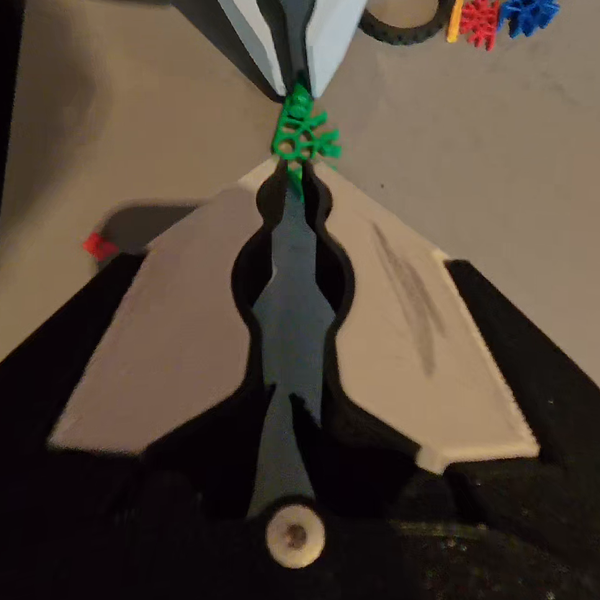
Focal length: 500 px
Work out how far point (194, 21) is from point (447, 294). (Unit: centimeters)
15.0 centimeters
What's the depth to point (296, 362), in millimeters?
165 millimeters
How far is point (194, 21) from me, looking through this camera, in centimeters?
17.4 centimeters
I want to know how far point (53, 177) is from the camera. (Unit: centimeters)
16.5 centimeters
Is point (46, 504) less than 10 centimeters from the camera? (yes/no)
yes
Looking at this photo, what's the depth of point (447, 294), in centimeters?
8.9 centimeters
